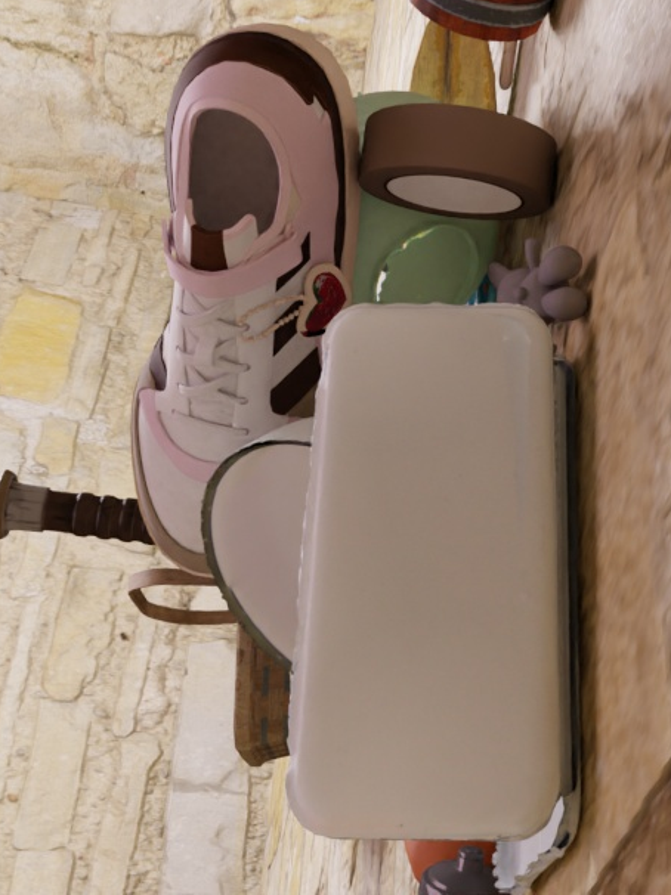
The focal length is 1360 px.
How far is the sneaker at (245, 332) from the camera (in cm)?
65.7
